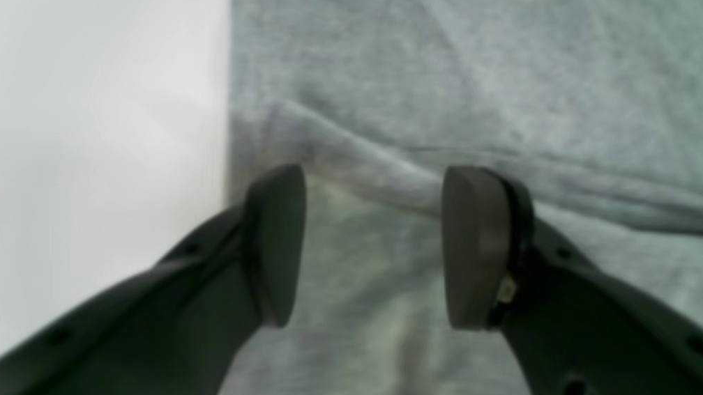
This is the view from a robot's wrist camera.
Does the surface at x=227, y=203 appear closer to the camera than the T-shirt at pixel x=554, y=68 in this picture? Yep.
